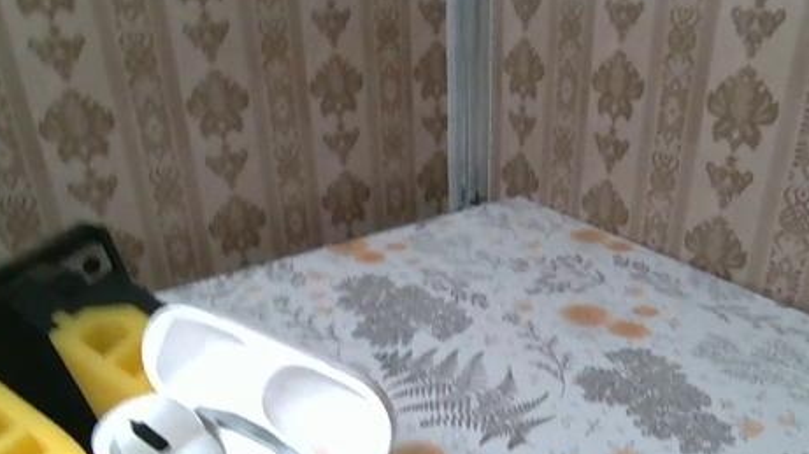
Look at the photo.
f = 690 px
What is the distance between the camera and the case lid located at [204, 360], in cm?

Approx. 14.6 cm.

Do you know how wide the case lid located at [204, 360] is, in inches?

Approx. 0.7 in.

